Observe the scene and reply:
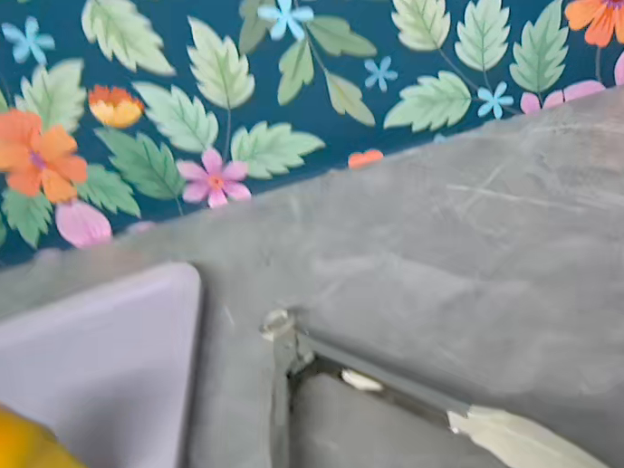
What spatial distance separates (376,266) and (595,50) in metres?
0.257

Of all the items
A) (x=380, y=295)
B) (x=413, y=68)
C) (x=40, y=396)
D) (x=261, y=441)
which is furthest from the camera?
(x=413, y=68)

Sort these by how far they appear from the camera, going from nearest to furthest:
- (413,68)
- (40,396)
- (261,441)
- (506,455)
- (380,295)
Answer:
(506,455) → (261,441) → (380,295) → (40,396) → (413,68)

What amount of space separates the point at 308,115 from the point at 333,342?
8.20 inches

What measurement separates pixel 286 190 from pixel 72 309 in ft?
0.562

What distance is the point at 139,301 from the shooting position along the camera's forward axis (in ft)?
1.620

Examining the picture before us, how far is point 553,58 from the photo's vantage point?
0.475 metres

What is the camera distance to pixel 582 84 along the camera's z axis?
0.487 meters

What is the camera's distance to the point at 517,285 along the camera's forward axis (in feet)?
1.196

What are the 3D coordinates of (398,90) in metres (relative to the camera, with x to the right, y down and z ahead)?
(0.076, -0.114, 0.508)

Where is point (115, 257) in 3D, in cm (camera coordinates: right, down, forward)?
(-14.8, 1.4, 55.6)

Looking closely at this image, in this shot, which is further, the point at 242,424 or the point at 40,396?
the point at 40,396

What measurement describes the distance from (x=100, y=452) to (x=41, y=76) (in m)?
0.276

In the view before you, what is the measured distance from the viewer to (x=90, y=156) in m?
0.567

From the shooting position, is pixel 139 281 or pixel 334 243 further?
pixel 139 281

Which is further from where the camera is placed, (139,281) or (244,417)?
(139,281)

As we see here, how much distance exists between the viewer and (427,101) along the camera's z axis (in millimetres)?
511

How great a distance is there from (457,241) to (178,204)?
10.97 inches

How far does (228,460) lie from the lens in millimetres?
366

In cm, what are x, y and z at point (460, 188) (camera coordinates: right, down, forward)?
(11.5, -3.2, 44.9)

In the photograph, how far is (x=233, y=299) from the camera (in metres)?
0.461

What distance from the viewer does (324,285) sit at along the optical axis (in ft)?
1.423

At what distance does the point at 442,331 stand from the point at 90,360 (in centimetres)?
24.1
